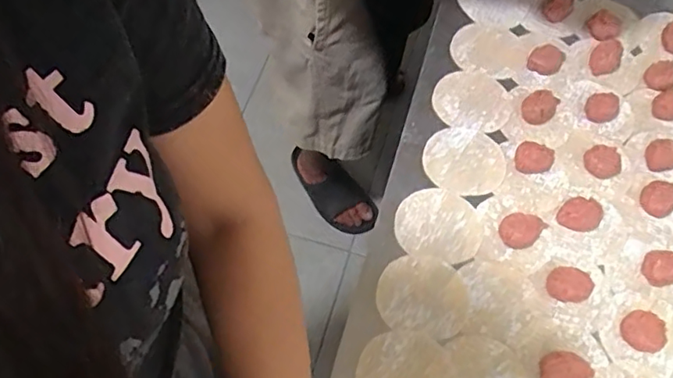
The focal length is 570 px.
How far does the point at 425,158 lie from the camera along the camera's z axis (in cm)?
59.6

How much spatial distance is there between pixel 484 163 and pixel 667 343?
0.235 meters

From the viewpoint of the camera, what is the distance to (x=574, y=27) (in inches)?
26.63

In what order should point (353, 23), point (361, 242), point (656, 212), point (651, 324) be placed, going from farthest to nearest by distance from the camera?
1. point (361, 242)
2. point (353, 23)
3. point (656, 212)
4. point (651, 324)

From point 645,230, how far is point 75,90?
55.6cm

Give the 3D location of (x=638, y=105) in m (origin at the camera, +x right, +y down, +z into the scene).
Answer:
(0.335, -0.093, 0.633)

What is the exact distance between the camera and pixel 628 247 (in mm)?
561

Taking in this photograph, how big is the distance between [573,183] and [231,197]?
0.395 metres

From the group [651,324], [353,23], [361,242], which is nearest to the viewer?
[651,324]

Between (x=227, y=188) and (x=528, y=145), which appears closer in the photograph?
(x=227, y=188)

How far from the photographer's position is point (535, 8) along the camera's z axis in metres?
0.688

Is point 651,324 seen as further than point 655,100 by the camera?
No

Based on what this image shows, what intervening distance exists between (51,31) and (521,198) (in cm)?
49.1

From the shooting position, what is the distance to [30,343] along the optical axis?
7.20 inches

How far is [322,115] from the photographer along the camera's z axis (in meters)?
1.052

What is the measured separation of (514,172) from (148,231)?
45.7cm

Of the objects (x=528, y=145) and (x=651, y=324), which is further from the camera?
(x=528, y=145)

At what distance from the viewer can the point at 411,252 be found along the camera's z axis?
55.3cm

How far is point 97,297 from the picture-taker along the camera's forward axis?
0.652ft

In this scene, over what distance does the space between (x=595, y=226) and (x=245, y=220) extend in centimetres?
38.8

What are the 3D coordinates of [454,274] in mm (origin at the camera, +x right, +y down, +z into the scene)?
(111, 81, 541)

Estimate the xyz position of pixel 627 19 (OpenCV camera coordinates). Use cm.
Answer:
(34.7, -20.2, 68.2)

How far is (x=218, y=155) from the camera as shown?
328mm
